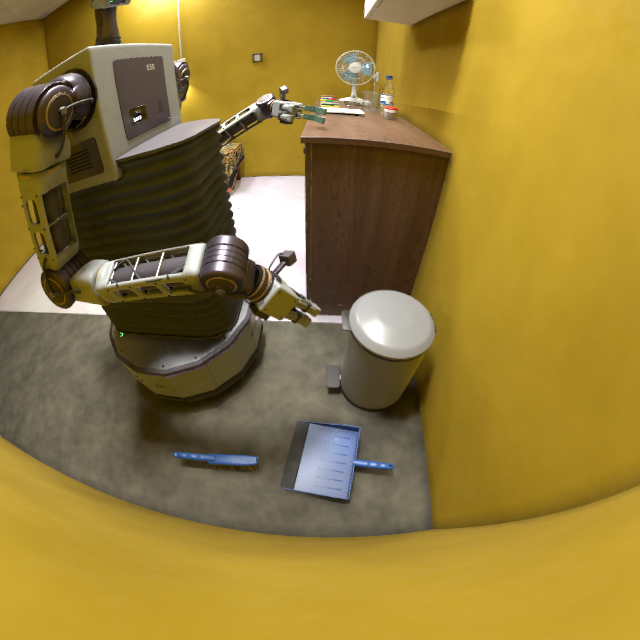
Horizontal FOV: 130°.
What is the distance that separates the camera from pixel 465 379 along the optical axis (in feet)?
2.13

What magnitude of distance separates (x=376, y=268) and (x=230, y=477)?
90.7 centimetres

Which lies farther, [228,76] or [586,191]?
[228,76]

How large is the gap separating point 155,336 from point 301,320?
0.57 metres

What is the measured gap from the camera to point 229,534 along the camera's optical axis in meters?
0.48

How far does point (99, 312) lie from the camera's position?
1.24 meters

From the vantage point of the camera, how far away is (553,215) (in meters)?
0.33

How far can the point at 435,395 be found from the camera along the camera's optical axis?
83.5 cm

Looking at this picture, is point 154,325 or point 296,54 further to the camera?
point 296,54

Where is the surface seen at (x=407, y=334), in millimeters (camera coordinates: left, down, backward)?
(-227, 38, -707)

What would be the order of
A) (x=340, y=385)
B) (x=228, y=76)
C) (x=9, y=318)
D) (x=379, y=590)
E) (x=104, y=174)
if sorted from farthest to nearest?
(x=228, y=76)
(x=9, y=318)
(x=340, y=385)
(x=104, y=174)
(x=379, y=590)

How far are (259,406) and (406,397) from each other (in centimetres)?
54.3

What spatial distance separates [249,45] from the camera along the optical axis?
56.77 inches

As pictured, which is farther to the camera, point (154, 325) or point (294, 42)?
point (294, 42)

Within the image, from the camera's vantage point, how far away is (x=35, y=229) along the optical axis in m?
0.31

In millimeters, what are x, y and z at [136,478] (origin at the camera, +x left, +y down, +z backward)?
(647, 558, -737)

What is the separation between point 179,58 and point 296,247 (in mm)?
2091

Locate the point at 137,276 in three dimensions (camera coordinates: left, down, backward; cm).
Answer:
(30.7, -7.3, -40.3)

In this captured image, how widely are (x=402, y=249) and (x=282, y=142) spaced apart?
187.8 cm

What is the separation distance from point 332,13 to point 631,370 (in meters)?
2.65

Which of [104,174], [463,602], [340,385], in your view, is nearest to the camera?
[463,602]

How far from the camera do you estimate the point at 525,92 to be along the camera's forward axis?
0.31m

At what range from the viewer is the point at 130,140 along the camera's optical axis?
41.5 cm
